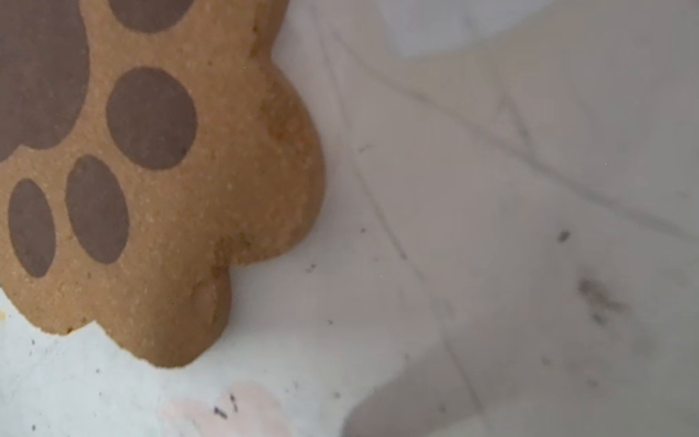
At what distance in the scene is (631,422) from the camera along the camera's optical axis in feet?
0.283

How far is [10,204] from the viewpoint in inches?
4.23

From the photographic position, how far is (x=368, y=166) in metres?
0.089

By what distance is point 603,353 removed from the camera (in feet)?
0.280

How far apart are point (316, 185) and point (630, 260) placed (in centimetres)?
4.7

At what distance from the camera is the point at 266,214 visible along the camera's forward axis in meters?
0.089

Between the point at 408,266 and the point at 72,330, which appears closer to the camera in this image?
the point at 408,266

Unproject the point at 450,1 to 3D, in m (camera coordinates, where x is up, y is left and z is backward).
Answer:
(0.032, -0.015, -0.081)

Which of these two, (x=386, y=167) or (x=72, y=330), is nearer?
(x=386, y=167)

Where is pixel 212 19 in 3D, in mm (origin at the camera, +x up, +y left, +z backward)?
(36, 26, -84)

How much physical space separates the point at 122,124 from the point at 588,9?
3.32 inches

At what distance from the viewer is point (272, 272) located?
0.322ft

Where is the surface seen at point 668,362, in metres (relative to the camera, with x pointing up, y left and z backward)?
(-0.019, -0.044, -0.083)

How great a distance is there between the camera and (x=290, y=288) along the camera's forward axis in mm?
98

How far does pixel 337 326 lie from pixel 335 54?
0.161ft

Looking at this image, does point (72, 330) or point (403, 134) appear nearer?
point (403, 134)

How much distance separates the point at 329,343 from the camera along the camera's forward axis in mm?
97

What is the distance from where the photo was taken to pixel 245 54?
0.275 feet

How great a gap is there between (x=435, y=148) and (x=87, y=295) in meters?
0.087

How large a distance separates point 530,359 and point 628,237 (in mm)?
23

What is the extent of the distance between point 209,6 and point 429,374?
0.076 m
